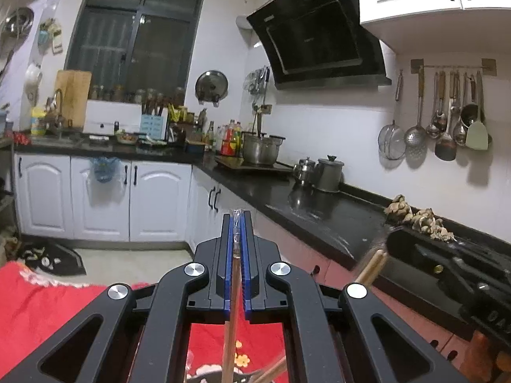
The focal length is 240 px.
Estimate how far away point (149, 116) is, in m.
1.954
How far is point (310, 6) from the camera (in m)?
1.001
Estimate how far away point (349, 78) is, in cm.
106.7
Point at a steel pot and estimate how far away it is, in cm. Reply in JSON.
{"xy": [260, 151], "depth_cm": 138.2}
